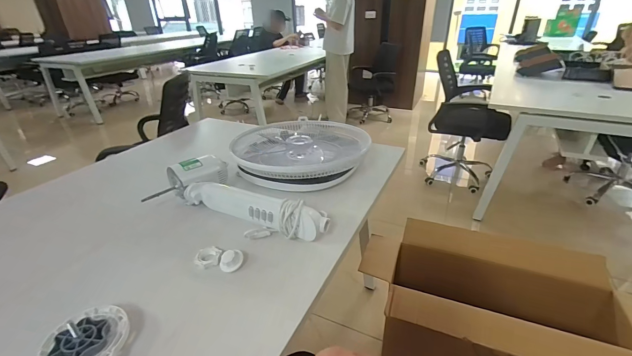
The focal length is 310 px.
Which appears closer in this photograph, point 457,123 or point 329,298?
point 329,298

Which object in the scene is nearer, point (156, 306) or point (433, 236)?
point (156, 306)

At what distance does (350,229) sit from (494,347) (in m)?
0.520

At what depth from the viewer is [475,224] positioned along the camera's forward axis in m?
2.106

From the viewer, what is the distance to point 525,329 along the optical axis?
2.688 ft

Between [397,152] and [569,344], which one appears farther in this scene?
[397,152]

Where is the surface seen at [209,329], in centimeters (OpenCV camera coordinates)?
(-18.3, 26.1, 52.9)

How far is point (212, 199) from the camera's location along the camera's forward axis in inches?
32.23

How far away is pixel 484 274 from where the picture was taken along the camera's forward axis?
111.6 centimetres

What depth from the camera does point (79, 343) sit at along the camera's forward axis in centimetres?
46.1

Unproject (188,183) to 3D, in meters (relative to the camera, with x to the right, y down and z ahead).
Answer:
(-0.342, 0.016, 0.818)

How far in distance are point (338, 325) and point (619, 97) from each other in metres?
2.042

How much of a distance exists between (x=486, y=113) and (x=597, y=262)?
1493 millimetres

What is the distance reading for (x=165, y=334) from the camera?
52.6 cm

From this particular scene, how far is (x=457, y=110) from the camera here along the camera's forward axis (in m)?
2.261

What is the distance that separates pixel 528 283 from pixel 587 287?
152 millimetres

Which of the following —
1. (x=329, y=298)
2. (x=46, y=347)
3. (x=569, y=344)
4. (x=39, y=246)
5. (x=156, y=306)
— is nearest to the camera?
(x=46, y=347)

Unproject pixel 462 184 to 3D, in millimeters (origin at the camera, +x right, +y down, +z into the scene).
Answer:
(1189, 58, 2483)

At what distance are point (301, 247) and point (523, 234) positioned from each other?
2.056 metres

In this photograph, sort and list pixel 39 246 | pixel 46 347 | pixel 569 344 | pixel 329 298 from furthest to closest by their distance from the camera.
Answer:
pixel 329 298 > pixel 39 246 > pixel 569 344 > pixel 46 347

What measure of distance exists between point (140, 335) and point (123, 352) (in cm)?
3.2

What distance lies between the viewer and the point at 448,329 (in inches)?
33.48

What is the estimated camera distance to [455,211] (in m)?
2.448
